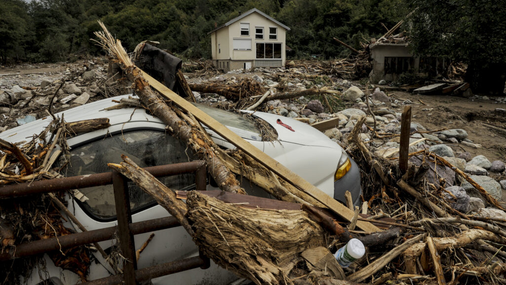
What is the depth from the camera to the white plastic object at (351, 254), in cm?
191.4
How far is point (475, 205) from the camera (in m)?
3.797
